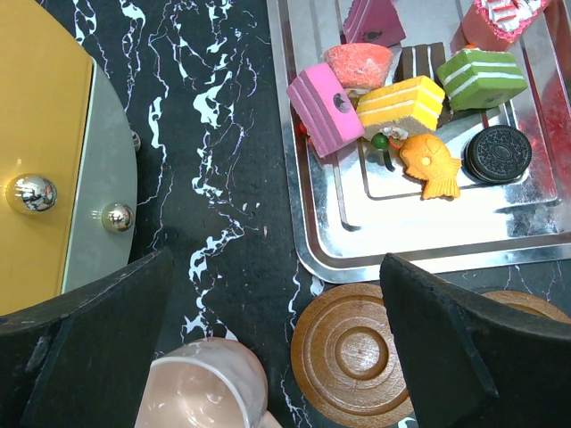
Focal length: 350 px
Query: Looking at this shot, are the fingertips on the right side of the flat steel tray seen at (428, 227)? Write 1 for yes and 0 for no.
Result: 0
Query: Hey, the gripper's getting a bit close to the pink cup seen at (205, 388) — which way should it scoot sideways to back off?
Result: right
